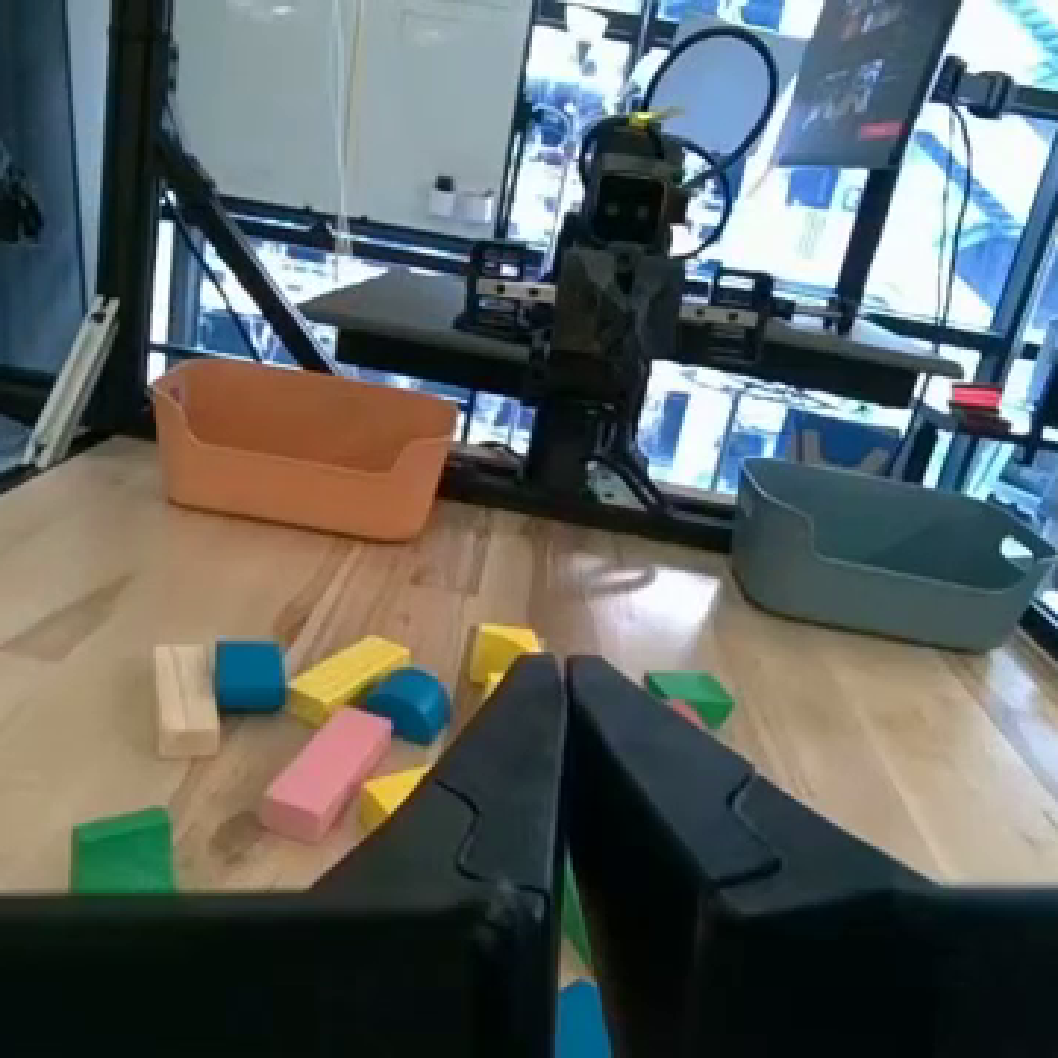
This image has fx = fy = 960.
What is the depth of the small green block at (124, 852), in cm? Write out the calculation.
Physical span ≈ 3.0 cm
Endpoints: (72, 857), (172, 849)
Span in the image = √((172 − 72)² + (857 − 849)²) = 100 px
Distance = focal length × physical span / span in the image = 960 × 3.0 / 100 = 28.8 cm
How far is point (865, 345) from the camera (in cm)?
105.8
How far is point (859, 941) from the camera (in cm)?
3.9
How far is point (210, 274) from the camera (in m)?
0.776
